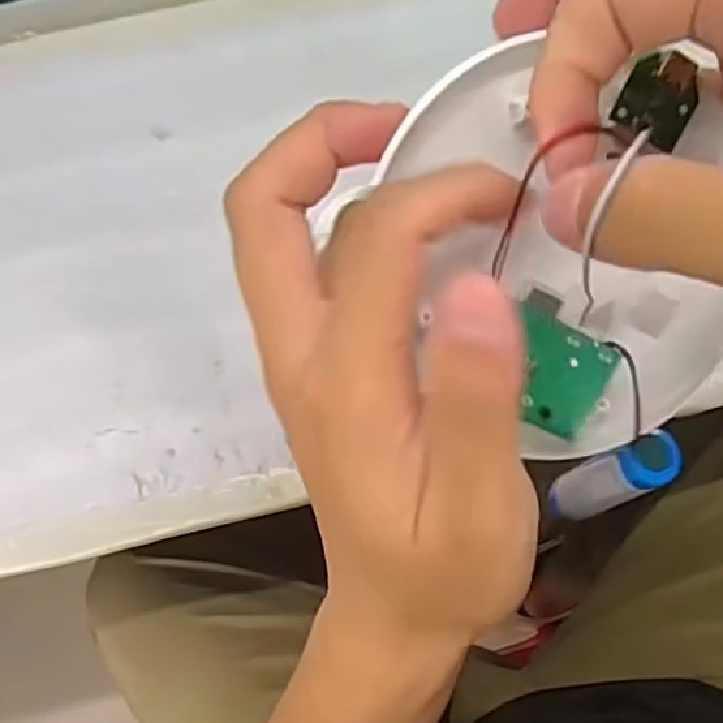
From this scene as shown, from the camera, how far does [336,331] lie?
0.178 meters

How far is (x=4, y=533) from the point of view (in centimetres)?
39.7

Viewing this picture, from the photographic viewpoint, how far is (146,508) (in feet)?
1.285

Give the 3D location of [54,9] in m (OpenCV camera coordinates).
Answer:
(-0.185, -0.208, 0.526)

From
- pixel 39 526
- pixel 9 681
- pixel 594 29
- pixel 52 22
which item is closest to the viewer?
pixel 594 29

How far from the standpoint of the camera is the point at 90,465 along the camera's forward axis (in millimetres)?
397

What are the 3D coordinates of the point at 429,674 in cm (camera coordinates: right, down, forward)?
(2.0, 9.1, 20.4)

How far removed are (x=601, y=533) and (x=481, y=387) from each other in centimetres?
69.7

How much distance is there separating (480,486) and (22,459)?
0.315 metres

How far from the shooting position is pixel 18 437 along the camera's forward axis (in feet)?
1.336

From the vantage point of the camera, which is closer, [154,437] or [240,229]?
[240,229]

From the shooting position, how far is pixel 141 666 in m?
0.576

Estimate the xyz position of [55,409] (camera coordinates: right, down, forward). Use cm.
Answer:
(-15.7, 2.9, 40.6)

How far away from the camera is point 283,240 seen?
19.6cm

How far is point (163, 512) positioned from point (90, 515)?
0.037 meters

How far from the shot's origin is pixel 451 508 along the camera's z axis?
6.56 inches

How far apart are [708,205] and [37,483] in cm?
36.1

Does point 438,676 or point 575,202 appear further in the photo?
point 438,676

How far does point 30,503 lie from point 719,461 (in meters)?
0.502

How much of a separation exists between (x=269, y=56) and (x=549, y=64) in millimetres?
327

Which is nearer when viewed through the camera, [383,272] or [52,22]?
[383,272]

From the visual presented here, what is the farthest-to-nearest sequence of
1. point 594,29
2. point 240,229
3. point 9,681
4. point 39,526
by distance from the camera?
1. point 9,681
2. point 39,526
3. point 240,229
4. point 594,29

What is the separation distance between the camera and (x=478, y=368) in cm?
16.0
